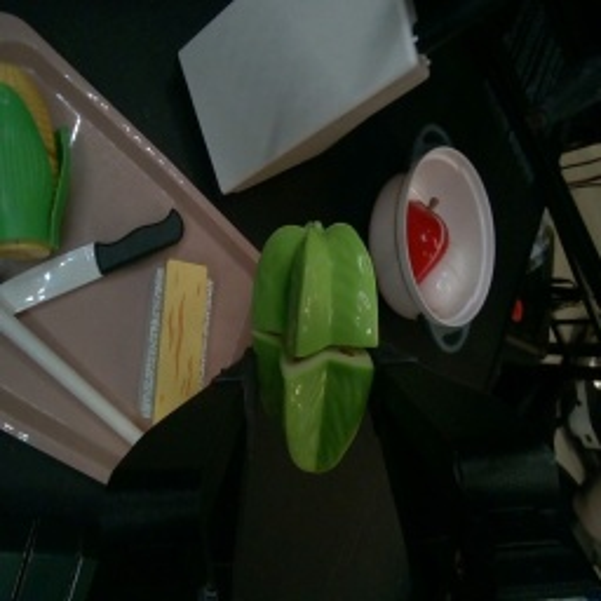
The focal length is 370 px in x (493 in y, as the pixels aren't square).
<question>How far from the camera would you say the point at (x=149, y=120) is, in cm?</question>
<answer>23.9 centimeters.</answer>
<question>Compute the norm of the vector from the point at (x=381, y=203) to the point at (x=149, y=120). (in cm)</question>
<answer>18.8 centimeters.</answer>
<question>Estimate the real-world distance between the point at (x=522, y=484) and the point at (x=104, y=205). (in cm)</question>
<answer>23.7 centimeters.</answer>
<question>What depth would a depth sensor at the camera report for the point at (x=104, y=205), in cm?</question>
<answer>22.5 centimeters.</answer>
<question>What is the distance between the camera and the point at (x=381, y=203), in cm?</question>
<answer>31.8 centimeters.</answer>
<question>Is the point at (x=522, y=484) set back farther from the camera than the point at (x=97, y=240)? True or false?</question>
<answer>False.</answer>
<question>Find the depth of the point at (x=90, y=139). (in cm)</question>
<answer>22.2 centimeters.</answer>
